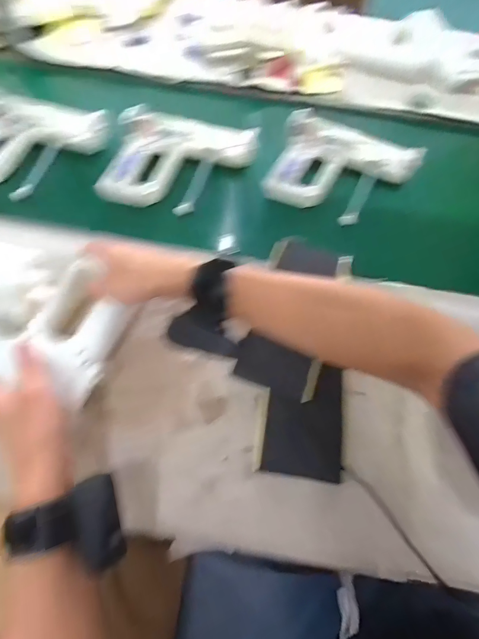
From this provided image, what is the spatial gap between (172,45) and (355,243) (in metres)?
0.590

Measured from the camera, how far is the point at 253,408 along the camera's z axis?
0.395 metres

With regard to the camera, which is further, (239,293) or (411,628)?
(411,628)

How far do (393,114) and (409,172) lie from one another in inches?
7.29

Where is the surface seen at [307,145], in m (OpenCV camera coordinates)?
(0.116, -0.295, 0.585)

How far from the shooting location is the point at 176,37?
721 millimetres

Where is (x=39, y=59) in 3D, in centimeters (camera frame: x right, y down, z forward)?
(-38.8, -50.4, 66.9)

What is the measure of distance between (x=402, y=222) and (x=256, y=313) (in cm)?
57.8

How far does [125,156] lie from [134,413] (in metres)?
0.405

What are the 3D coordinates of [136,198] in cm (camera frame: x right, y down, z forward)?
(-16.4, -19.1, 54.5)

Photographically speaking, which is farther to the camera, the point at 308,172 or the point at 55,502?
the point at 308,172

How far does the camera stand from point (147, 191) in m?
0.550

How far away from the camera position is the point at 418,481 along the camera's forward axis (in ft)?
1.218

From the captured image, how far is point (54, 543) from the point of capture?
26.6cm

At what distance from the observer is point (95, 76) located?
67.5cm

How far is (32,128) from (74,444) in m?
0.524

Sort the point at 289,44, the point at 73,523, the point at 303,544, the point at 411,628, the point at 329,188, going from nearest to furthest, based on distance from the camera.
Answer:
the point at 73,523 → the point at 303,544 → the point at 411,628 → the point at 329,188 → the point at 289,44

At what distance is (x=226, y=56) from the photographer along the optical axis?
0.697 meters

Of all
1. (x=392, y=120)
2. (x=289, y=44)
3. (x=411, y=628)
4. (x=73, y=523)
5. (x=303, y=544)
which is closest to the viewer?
(x=73, y=523)

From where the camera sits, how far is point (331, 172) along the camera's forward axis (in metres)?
0.577

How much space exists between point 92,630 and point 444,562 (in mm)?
319

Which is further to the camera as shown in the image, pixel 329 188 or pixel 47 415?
pixel 329 188

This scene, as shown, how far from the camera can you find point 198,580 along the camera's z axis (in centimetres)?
46.4
